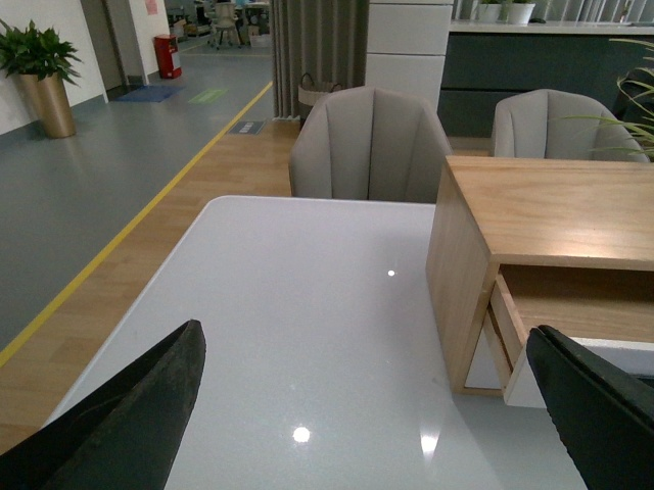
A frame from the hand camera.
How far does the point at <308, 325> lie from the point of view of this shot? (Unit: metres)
Around 0.599 metres.
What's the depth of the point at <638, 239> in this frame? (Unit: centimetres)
I'd estimate 39.5 centimetres.
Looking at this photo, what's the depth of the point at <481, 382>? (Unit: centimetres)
I'd say 46.9 centimetres.
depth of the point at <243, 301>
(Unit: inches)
I'd estimate 25.2 inches.
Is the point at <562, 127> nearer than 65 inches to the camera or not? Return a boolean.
True
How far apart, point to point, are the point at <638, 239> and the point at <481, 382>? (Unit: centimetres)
21.9 centimetres or so.
